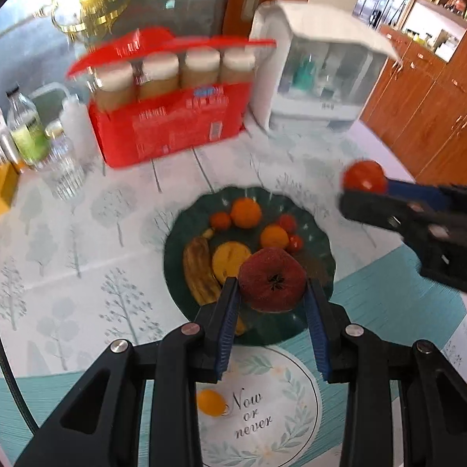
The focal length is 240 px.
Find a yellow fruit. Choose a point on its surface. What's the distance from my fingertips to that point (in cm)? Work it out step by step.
Where the fingertips would meet: at (267, 286), depth ≈ 13.1 cm
Yellow fruit: at (231, 257), depth ≈ 27.6 cm
Forward = object depth - fingertip depth = 27.6 - 13.1 = 14.5 cm
Right of the fingertips ≈ -4.2 cm
Down from the fingertips ≈ 0.5 cm
Distance = √(forward² + right² + down²) = √(14.5² + (-4.2)² + 0.5²) = 15.1 cm
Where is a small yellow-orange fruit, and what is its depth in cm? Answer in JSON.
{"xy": [210, 402], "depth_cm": 20.9}
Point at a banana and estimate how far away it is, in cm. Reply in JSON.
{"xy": [199, 271], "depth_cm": 27.7}
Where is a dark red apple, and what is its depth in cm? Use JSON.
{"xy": [271, 285], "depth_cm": 11.0}
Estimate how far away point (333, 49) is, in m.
0.360
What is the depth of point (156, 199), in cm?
36.0
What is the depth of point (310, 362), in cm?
28.3
